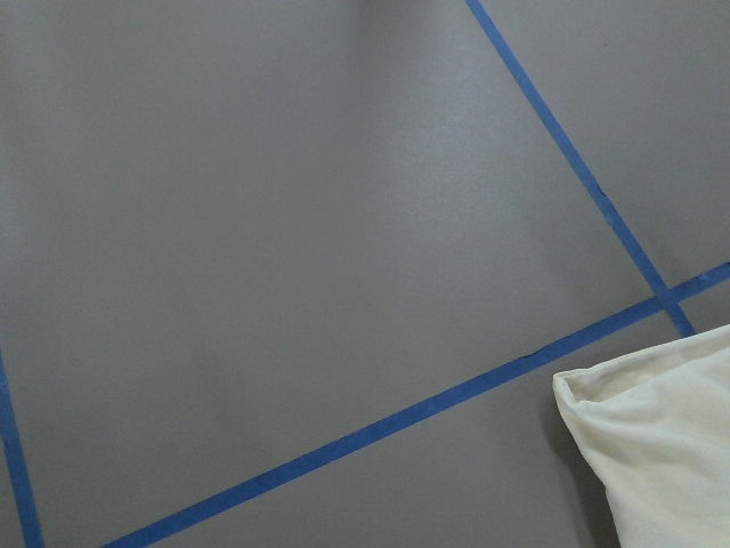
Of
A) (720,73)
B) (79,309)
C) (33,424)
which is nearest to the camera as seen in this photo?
(33,424)

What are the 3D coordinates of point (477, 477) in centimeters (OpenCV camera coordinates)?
(6.4, 11.5, 30.4)

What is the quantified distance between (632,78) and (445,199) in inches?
6.82

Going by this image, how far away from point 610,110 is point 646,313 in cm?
15.0

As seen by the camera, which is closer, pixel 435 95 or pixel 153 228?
pixel 153 228

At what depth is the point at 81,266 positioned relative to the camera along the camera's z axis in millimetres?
343

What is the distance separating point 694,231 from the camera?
13.84 inches

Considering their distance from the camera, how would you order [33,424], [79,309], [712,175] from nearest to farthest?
[33,424] → [79,309] → [712,175]

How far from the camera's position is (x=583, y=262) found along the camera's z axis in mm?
344

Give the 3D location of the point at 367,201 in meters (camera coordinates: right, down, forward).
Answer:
(0.002, -0.051, 0.357)

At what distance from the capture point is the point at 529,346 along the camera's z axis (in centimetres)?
32.8

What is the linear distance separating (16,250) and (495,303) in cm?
31.3

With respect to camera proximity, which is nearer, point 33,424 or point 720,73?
point 33,424

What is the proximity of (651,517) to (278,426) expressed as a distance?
8.45 inches

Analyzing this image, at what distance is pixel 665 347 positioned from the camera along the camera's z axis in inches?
12.85

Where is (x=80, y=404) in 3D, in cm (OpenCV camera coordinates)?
(-17.0, 7.6, 31.6)

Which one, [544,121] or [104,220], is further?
[544,121]

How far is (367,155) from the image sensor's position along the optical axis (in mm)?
368

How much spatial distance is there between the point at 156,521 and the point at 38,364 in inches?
4.75

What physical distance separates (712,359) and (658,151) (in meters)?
0.15

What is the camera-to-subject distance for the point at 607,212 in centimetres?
35.5

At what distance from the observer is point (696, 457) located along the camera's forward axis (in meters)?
0.30

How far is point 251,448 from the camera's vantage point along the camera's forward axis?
309mm
